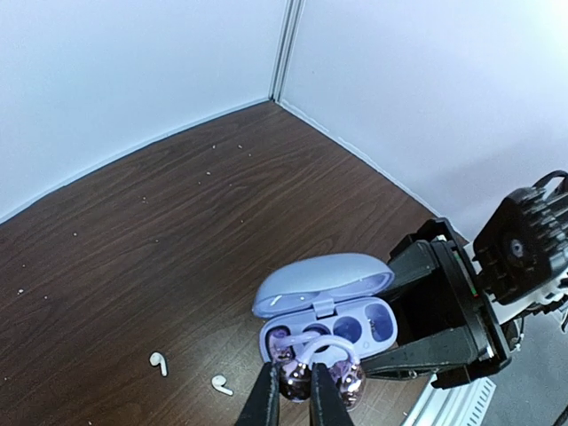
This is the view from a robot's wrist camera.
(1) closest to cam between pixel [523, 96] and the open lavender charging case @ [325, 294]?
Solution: open lavender charging case @ [325, 294]
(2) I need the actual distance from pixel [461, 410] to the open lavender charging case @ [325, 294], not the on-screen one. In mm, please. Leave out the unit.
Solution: 430
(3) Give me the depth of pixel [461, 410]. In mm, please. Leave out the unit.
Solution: 353
